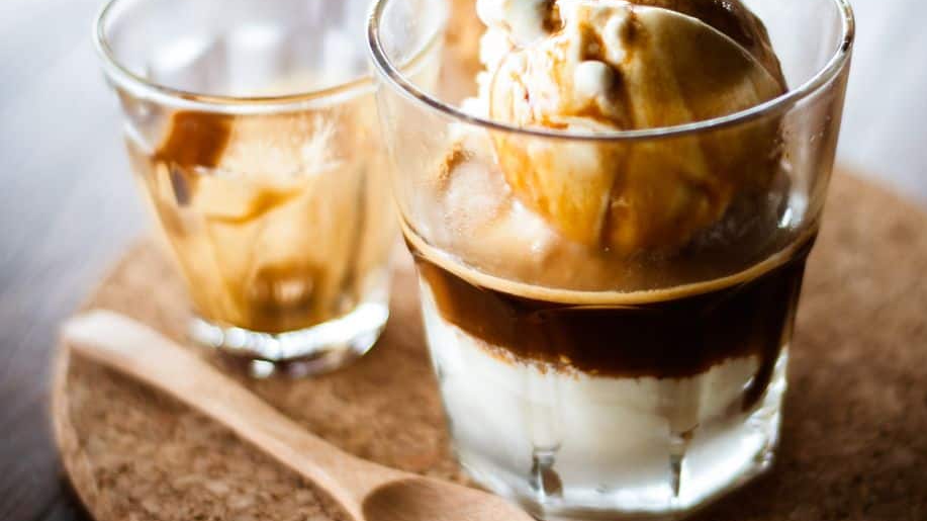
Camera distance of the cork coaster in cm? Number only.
36.6
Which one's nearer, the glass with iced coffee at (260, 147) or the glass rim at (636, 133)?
glass rim
